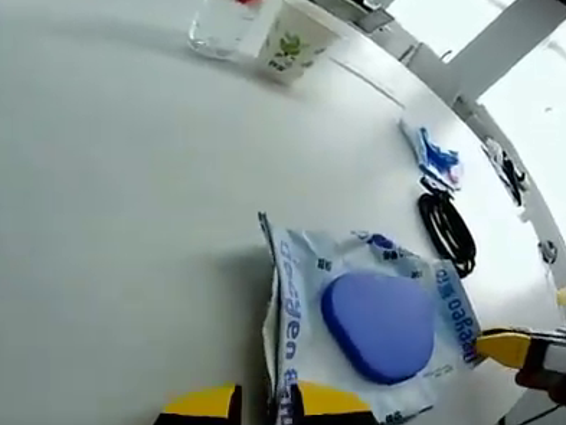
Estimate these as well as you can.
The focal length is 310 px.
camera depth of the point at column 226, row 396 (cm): 9
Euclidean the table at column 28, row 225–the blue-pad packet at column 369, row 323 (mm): 188
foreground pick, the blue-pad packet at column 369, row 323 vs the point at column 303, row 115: blue-pad packet at column 369, row 323
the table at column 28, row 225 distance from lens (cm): 10
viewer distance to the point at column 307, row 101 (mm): 310
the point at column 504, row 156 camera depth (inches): 58
